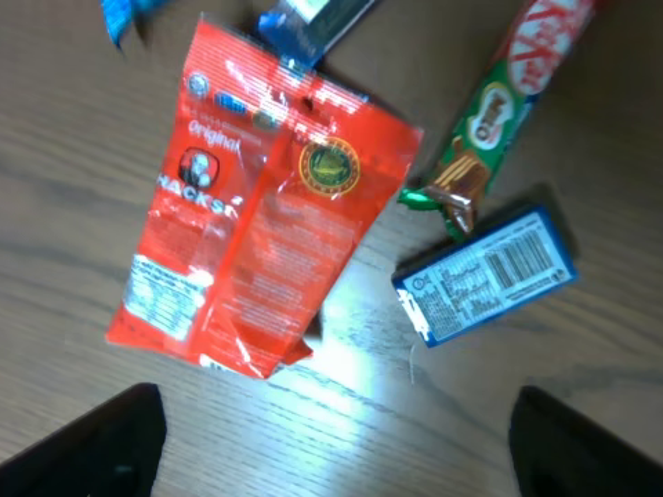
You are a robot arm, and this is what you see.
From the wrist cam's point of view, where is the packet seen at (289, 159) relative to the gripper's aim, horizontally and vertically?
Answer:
Left by 20mm, then up by 18mm
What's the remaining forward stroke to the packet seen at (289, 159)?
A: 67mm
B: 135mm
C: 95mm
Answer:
B
